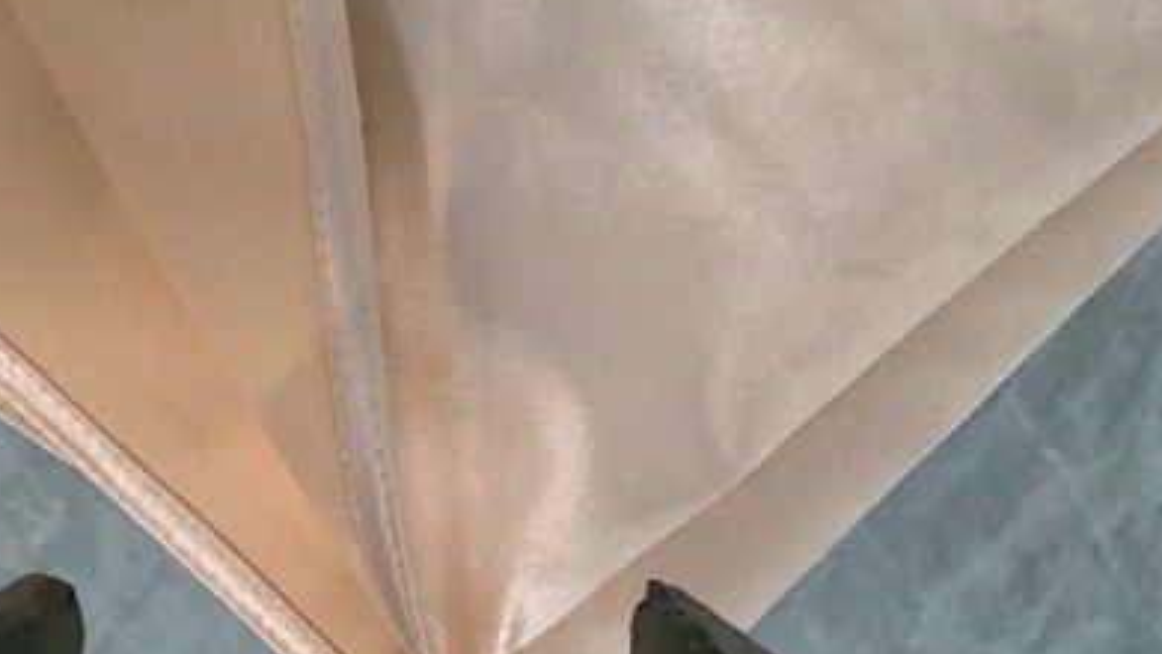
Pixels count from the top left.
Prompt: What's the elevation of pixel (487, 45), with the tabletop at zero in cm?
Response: 0.0

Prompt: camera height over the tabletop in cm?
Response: 19.2

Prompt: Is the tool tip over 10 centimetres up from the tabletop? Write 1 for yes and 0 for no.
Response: 0.

